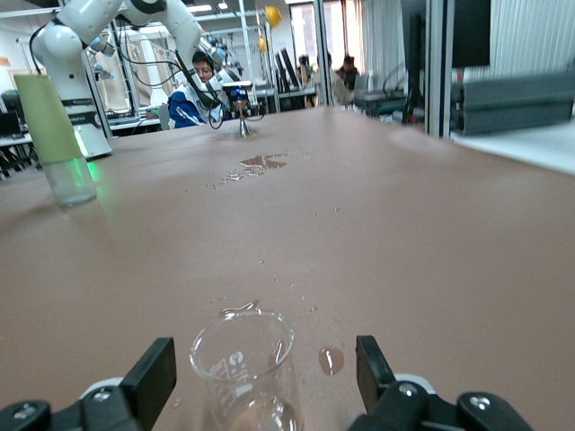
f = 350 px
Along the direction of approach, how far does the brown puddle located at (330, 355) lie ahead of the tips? For the fingertips to be even with the brown puddle located at (330, 355), the arm must advance 2.6 in.
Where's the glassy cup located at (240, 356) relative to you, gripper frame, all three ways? The gripper-frame move from the fingertips to the glassy cup located at (240, 356) is 0.9 in left, 1.8 in down and 2.9 in forward.
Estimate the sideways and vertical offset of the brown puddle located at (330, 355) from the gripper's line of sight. The planar move that aligns the end effector with the brown puddle located at (330, 355) is 1.5 in right and 1.6 in down.
